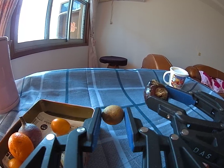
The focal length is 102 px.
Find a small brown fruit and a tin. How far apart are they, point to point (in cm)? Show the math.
Small brown fruit: at (113, 114), depth ≈ 11.4 cm
Tin: at (65, 104), depth ≈ 21.1 cm
Difference in the image plane ≈ 10.7 cm
Depth difference = 21.1 − 11.4 = 9.7 cm
Straight-line distance = √(difference in the image plane² + depth difference²) = √(10.7² + 9.7²) = 14.4 cm
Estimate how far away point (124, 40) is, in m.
2.314
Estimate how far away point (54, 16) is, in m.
1.126
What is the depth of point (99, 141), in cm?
17.9
